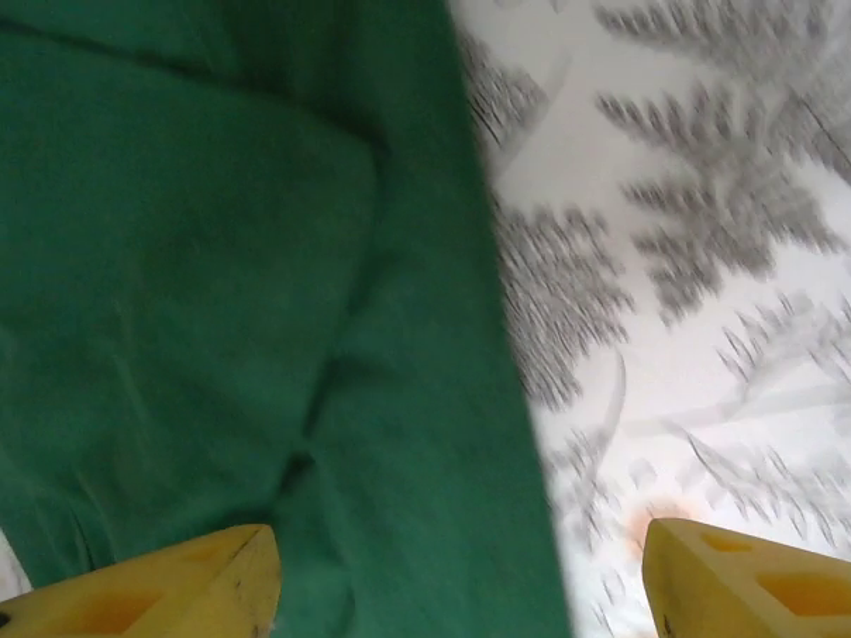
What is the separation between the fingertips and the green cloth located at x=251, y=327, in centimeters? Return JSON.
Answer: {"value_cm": 9.2}
